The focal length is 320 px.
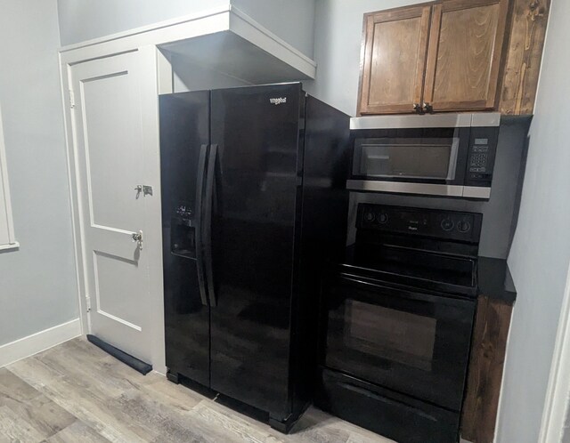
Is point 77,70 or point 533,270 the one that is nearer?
point 533,270

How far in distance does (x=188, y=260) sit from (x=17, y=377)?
1399mm

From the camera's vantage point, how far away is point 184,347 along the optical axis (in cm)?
194

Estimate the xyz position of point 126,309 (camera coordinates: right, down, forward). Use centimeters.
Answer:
(-111, 62, 224)

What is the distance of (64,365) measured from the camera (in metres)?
2.18

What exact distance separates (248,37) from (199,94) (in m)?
0.37

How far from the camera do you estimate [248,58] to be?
72.2 inches

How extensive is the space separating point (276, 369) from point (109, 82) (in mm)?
1986

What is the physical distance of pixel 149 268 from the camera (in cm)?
204

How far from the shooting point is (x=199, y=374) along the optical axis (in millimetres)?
1905

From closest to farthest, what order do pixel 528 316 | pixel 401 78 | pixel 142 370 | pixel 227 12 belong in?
pixel 528 316 → pixel 227 12 → pixel 401 78 → pixel 142 370

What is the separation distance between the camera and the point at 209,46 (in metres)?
1.68

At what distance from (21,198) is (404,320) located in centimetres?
248

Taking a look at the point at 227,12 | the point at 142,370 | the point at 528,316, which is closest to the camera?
the point at 528,316

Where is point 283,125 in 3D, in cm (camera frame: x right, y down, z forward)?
(-1, -43, 144)

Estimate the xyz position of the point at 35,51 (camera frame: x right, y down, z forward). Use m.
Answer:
(-1.64, -1.12, 2.10)

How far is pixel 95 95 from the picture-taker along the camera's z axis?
2.09 m

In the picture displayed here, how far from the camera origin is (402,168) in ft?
5.74

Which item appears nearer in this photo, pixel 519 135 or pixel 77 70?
pixel 519 135

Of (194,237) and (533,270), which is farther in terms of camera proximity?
(194,237)

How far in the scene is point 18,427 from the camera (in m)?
1.66

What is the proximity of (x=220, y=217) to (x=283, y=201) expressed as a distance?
38cm

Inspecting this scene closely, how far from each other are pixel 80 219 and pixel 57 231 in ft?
0.60
